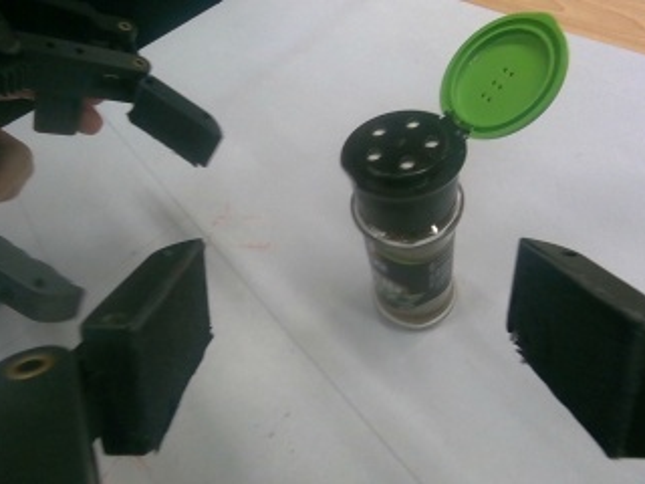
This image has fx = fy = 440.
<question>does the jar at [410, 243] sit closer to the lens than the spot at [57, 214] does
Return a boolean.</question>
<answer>True</answer>
